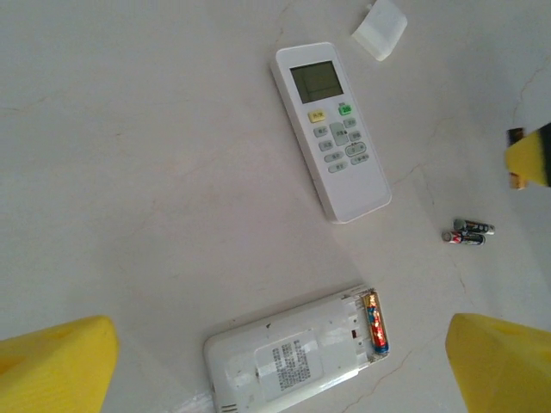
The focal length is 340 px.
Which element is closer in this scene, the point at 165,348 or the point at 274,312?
the point at 165,348

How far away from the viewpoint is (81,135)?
0.192 meters

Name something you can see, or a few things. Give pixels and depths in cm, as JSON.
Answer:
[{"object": "white remote control", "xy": [297, 356], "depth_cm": 20.7}]

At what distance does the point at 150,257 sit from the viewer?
198mm

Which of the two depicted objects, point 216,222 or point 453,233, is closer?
point 216,222

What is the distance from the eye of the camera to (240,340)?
19.8 cm

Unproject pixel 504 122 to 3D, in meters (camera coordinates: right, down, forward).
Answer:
(0.235, -0.086, 0.346)

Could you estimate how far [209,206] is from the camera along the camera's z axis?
21.5cm

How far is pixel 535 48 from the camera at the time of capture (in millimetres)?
387

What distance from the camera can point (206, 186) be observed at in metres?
0.216

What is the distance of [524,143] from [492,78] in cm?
17.6

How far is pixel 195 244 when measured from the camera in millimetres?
209

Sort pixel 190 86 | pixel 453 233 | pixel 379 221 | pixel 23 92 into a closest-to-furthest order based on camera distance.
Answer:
1. pixel 23 92
2. pixel 190 86
3. pixel 379 221
4. pixel 453 233

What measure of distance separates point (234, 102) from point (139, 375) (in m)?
0.178

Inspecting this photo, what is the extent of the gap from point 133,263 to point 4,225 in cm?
6.6

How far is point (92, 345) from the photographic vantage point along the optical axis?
3.26 inches

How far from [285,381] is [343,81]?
0.209 m

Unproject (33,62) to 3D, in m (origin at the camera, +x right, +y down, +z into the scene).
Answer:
(-0.136, -0.080, 0.187)
